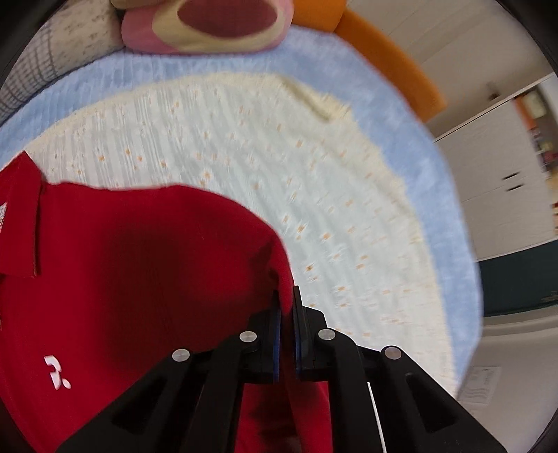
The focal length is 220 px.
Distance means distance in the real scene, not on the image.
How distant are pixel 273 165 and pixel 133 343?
20.5 centimetres

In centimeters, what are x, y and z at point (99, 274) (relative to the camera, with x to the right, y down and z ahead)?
(-14.1, 2.7, 12.0)

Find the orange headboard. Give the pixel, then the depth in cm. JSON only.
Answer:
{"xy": [390, 76], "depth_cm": 38.3}

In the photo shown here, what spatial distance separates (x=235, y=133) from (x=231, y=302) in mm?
169

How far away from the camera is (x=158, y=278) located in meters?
0.136

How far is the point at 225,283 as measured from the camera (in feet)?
0.474

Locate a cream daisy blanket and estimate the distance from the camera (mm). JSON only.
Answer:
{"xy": [279, 156], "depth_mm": 215}

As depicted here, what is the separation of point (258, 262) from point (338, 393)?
11.0 cm

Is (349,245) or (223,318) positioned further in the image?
(349,245)

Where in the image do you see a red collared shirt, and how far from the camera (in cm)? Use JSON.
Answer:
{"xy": [139, 261], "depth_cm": 13.5}

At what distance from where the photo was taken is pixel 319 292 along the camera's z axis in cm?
19.3

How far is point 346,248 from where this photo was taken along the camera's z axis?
0.711 feet

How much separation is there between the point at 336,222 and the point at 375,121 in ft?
0.811

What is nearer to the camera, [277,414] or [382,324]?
[277,414]

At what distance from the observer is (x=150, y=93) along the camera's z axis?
17.6 centimetres

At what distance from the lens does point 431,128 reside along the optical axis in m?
1.167

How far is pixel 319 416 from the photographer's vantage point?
88mm

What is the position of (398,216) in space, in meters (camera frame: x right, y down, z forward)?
(0.163, -0.033, 0.265)

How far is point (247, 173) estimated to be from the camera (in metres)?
0.196

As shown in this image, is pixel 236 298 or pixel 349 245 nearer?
pixel 236 298
